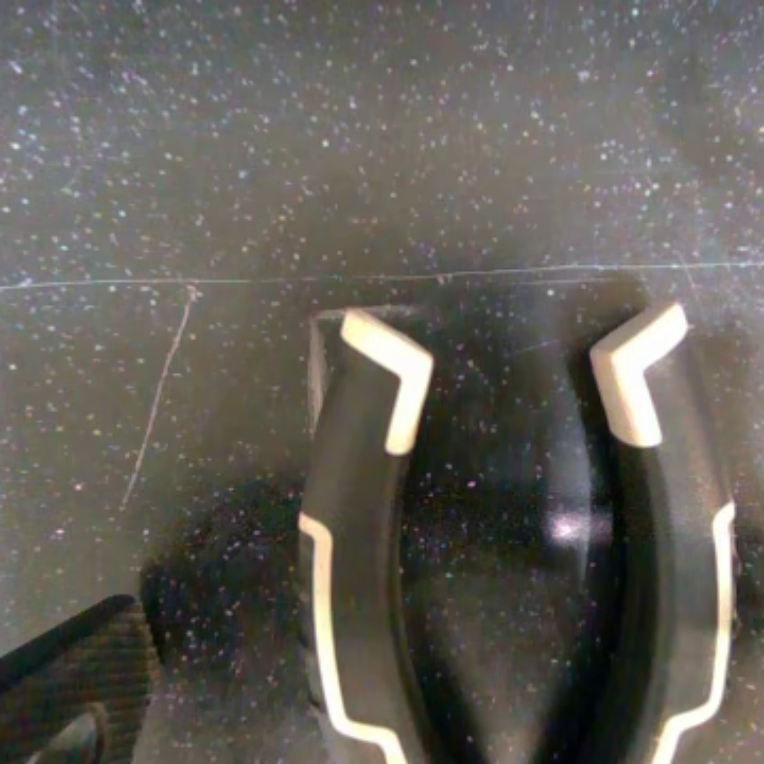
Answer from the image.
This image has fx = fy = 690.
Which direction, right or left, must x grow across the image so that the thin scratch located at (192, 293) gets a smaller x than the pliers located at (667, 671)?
right
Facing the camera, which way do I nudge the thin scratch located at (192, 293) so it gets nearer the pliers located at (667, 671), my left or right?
left
